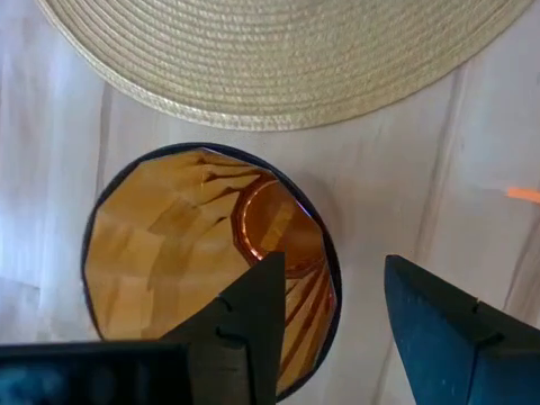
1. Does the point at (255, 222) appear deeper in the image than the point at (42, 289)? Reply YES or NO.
NO
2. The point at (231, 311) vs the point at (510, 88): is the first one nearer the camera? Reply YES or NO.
YES
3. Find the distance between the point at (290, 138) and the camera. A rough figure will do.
0.21 meters
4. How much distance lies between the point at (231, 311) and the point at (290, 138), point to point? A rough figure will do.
0.15 meters
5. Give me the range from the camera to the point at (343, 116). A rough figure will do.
0.20 meters
